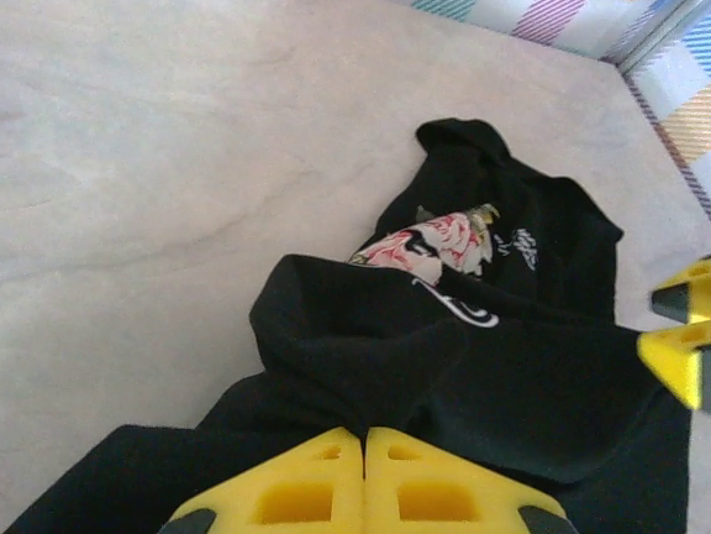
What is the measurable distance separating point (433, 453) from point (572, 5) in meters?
0.778

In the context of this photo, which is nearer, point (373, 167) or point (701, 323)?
point (701, 323)

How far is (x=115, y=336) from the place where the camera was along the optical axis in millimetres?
271

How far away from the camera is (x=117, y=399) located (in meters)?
0.256

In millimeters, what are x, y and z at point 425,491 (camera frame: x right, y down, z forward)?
(10, 33, 71)

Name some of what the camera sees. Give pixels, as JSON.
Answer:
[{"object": "t-shirt", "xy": [516, 394]}]

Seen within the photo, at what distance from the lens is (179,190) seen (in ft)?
1.093

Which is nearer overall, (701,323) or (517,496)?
(517,496)

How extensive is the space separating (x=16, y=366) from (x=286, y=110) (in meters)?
0.273

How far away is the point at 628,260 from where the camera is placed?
0.522 meters

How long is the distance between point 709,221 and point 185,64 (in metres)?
0.677

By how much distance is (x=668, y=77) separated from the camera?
0.761m

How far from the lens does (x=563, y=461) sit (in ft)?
0.760

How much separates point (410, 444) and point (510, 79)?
0.614m

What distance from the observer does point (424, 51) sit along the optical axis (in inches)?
21.65

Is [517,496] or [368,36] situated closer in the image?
[517,496]

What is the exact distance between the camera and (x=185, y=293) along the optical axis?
30.0 centimetres

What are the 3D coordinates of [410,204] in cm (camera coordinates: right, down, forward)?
(4.4, -5.0, 39.2)
